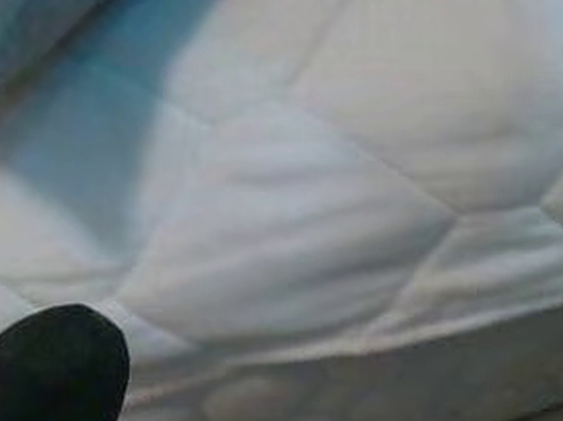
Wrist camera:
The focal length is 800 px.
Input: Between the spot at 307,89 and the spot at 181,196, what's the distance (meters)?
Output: around 0.068 m
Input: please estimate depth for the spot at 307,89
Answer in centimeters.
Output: around 33.4 cm
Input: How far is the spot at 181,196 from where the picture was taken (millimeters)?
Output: around 330 mm
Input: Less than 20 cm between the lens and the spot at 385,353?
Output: no
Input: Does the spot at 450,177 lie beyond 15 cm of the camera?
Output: yes
